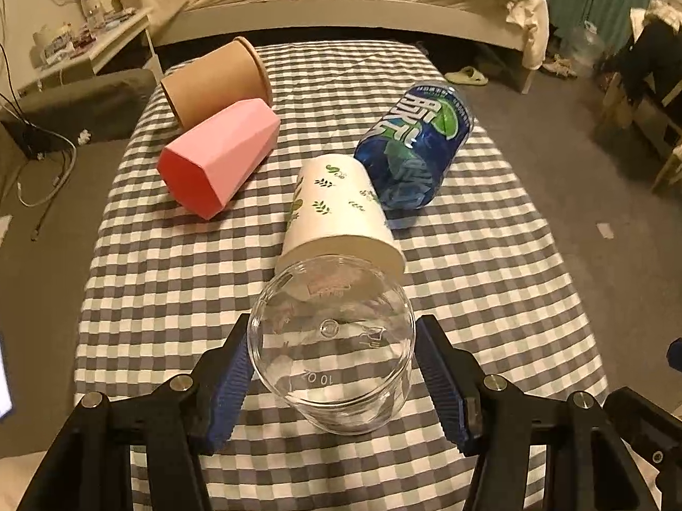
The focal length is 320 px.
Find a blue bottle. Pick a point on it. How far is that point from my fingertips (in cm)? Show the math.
Where the fingertips would meet: at (335, 323), depth ≈ 13.1 cm
Blue bottle: at (416, 143), depth ≈ 20.0 cm
Forward = object depth - fingertip depth = 20.0 - 13.1 = 6.9 cm
Right of the fingertips ≈ 5.3 cm
Down from the fingertips ≈ -9.8 cm
Distance = √(forward² + right² + down²) = √(6.9² + 5.3² + (-9.8)²) = 13.1 cm
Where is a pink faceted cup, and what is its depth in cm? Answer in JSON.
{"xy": [218, 158], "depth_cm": 20.4}
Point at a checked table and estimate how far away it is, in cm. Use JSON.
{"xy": [181, 278], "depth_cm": 21.0}
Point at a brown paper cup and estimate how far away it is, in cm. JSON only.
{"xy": [215, 83], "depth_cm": 24.3}
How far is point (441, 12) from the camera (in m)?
1.06
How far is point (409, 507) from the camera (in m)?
0.13
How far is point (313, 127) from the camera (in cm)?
30.5
